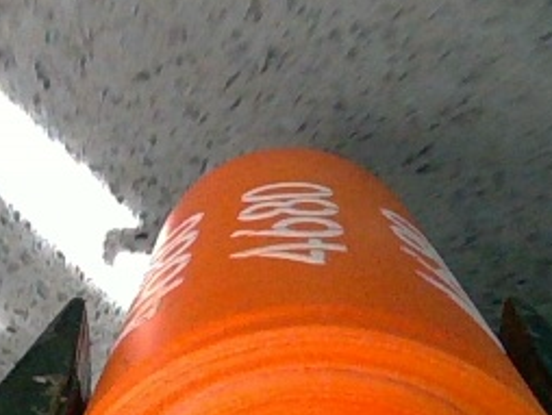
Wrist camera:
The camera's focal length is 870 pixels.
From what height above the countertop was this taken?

18.9 cm.

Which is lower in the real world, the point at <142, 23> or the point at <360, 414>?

The point at <142, 23>.

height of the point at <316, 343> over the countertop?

12.3 cm.

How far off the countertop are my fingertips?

9.0 cm.

